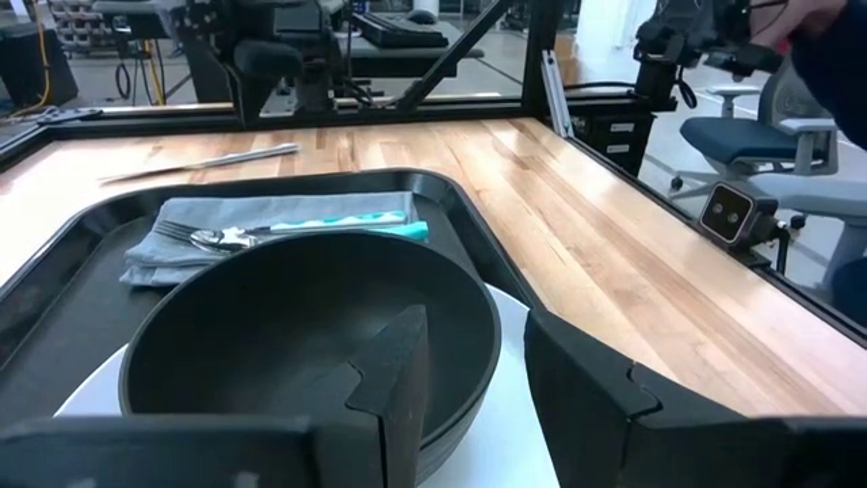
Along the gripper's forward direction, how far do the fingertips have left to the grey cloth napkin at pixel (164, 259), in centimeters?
The grey cloth napkin at pixel (164, 259) lies ahead of the gripper tips, along the gripper axis, by 22.1 cm.

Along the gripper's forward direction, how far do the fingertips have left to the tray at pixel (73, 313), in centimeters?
The tray at pixel (73, 313) lies ahead of the gripper tips, along the gripper axis, by 18.8 cm.

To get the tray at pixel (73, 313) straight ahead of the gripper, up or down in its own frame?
In the gripper's own frame, the vertical direction toward the tray at pixel (73, 313) is down.

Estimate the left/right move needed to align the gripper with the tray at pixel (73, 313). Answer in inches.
The left/right gap between the gripper fingers and the tray at pixel (73, 313) measures 11.1 in left.

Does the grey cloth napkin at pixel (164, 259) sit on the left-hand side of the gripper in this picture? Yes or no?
Yes.

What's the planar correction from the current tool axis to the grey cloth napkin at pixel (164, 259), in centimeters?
Aligning the claw with the grey cloth napkin at pixel (164, 259) in gripper coordinates takes 22.5 cm left and 7.0 cm down.

